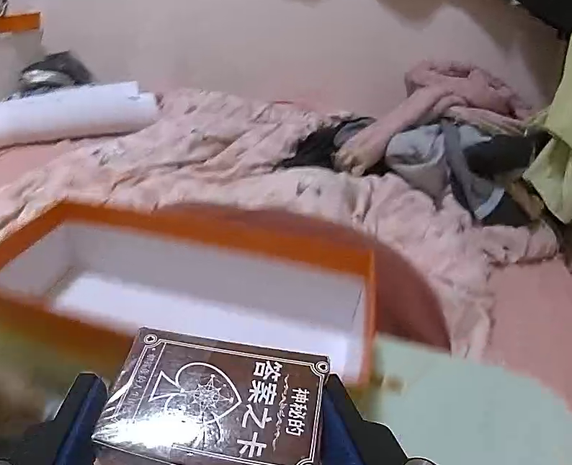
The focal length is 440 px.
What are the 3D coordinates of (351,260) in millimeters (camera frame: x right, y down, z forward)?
(43, 18, 286)

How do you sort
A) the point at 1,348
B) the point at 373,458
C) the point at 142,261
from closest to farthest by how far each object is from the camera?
the point at 373,458, the point at 1,348, the point at 142,261

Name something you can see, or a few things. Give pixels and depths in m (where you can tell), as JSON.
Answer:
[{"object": "pink quilt", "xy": [207, 148], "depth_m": 0.957}, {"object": "orange box", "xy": [177, 322]}]

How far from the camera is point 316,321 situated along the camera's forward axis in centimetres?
30.4

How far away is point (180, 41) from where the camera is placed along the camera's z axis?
1271 mm

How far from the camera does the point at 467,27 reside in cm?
109.4

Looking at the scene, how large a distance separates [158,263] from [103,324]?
114mm

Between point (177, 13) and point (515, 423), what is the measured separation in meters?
1.348

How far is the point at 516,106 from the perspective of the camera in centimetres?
105.0

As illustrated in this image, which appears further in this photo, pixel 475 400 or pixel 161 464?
pixel 475 400

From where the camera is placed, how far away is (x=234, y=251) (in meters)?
0.290

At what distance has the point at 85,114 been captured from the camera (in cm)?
107.0

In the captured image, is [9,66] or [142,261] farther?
[9,66]

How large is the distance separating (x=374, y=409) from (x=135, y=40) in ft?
4.424

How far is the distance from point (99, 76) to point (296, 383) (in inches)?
57.68

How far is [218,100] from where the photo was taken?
1260mm

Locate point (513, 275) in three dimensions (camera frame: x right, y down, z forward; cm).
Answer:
(45.4, 7.0, 79.3)

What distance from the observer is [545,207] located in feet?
2.884
